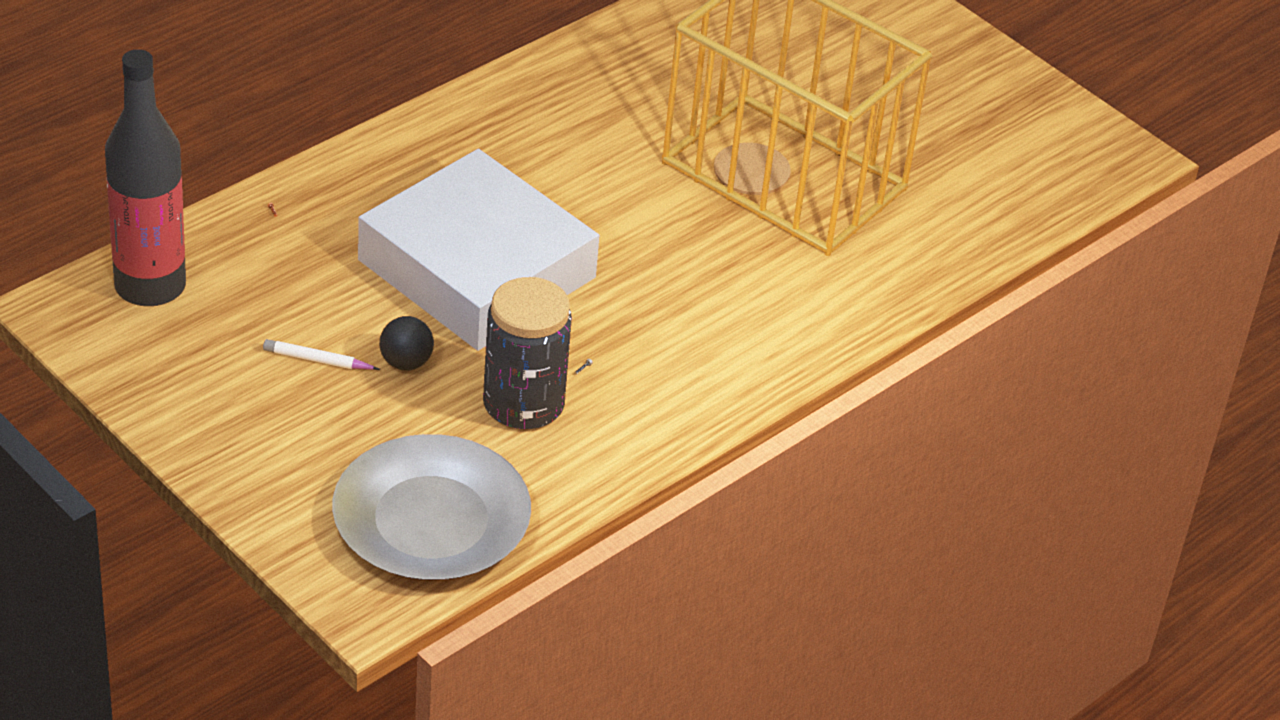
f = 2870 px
Along the viewing direction, how far away is the jar at pixel (527, 353) in metres?
~2.86 m
Along the viewing direction, how far away is the coaster at pixel (752, 168) in metres?
~3.26 m
Along the viewing direction, how far away is the ball at pixel (406, 343) in metres?
~2.95 m
Along the viewing direction, how far away is the point at (115, 214) in metres?
~2.96 m
Along the viewing direction, how far away is the box at pixel (473, 242) in metres?
~3.05 m
Along the viewing direction, how far away is the point at (348, 553) in metres?
~2.80 m
Report the point-to-point distance between the point at (109, 144) and the box at pixel (473, 242). [metres]
~0.40 m
